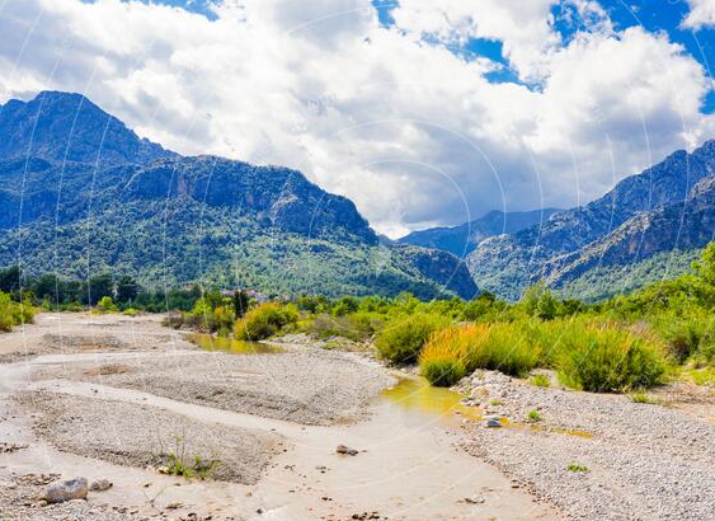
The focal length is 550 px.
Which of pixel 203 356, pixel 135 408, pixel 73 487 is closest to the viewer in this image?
pixel 73 487

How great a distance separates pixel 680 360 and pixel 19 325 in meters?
45.1

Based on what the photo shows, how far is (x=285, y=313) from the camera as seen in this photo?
1851 inches

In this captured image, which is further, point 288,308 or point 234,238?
point 234,238

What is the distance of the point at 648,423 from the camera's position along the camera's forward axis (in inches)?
503

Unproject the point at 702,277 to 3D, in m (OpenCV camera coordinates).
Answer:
(22.09, 1.11, 33.69)

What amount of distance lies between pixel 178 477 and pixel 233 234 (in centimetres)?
7141

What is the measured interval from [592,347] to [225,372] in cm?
1356

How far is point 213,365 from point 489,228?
53.3m

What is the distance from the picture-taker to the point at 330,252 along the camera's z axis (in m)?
76.0

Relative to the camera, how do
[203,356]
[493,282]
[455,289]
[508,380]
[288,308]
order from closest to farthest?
[508,380] → [203,356] → [288,308] → [493,282] → [455,289]

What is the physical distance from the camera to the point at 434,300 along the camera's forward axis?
161 ft

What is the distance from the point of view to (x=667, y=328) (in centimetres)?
2299

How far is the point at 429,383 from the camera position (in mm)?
20920

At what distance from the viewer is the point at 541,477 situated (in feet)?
29.7

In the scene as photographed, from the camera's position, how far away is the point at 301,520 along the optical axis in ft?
23.8

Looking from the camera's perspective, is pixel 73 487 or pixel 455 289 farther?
pixel 455 289

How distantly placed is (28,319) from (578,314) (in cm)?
4434

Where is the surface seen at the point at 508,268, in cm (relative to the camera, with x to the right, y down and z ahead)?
(1772, 101, 6298)

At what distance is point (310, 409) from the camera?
15.4m

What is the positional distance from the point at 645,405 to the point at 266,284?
59432mm

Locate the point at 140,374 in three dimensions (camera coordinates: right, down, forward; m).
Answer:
(-7.84, 4.15, 20.18)

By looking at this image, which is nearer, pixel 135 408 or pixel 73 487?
pixel 73 487
